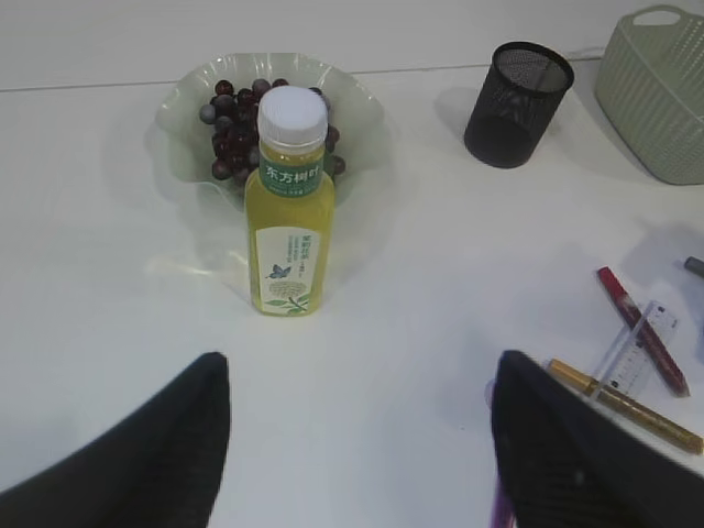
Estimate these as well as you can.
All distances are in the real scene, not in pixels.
distance the point at 276,58 and the point at 232,218 approximately 7.5 inches
how far the point at 227,397 from the point at 512,184 approximately 20.5 inches
the depth at the point at 513,136? approximately 22.2 inches
Ranking the point at 227,397 and the point at 512,184 by distance from the camera, which comes out farther? the point at 512,184
The point at 232,218 or the point at 272,397: which one is nearer the camera? the point at 272,397
In the actual world, the point at 272,397 is how far from the point at 341,91? approximately 12.8 inches
Please tell me the depth of the point at 276,58 as seen from the camera. approximately 22.9 inches
